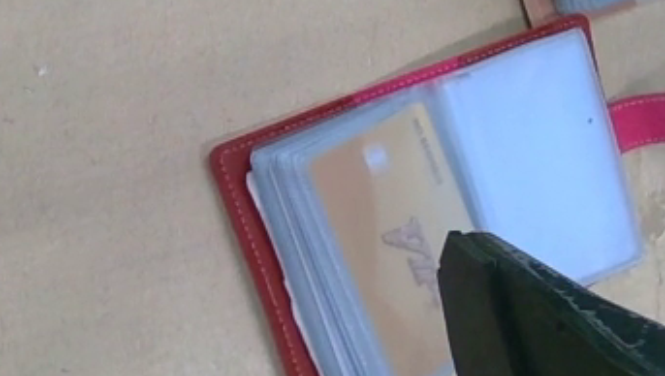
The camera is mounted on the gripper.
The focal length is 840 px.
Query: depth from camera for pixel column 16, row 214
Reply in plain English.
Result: Around 252 mm.
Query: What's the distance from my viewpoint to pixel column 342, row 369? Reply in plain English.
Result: About 285 mm.
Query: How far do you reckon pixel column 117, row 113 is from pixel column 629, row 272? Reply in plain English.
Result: Looks like 220 mm.
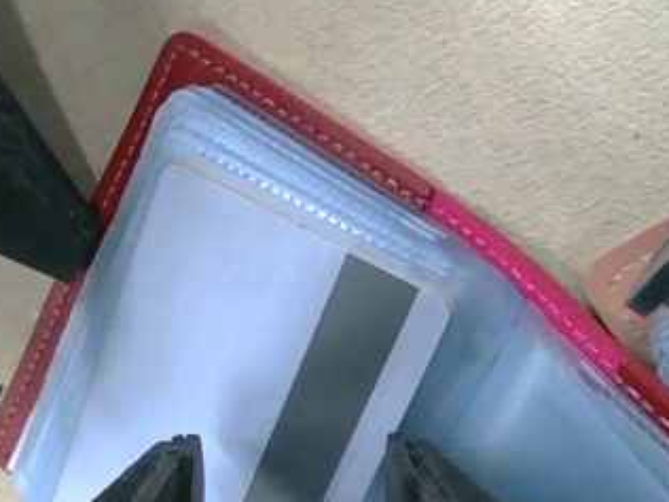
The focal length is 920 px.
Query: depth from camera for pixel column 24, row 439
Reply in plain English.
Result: Around 190 mm.
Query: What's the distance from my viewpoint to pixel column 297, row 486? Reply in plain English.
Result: About 158 mm.
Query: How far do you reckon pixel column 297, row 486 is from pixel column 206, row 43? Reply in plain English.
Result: Looks like 81 mm.
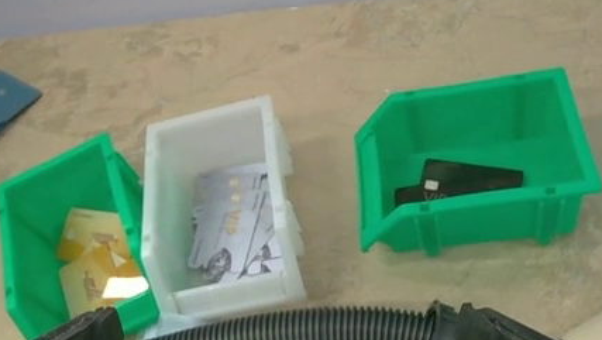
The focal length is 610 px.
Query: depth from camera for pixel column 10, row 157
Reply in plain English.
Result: Around 713 mm.
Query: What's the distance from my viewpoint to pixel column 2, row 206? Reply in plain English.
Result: About 560 mm.
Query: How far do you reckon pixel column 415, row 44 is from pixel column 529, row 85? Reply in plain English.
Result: Looks like 182 mm.
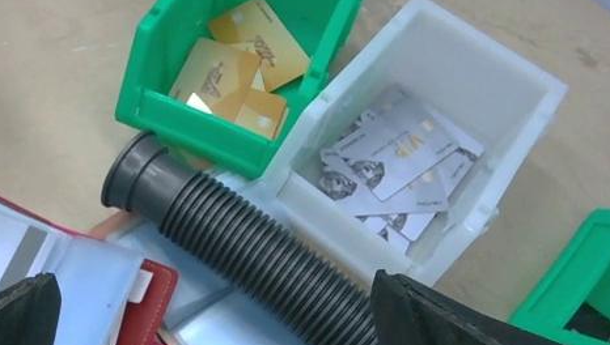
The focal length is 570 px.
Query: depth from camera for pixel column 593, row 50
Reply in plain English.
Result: Around 546 mm.
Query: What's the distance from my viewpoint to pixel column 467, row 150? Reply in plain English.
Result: About 451 mm.
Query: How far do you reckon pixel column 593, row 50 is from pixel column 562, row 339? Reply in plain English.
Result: Looks like 314 mm.
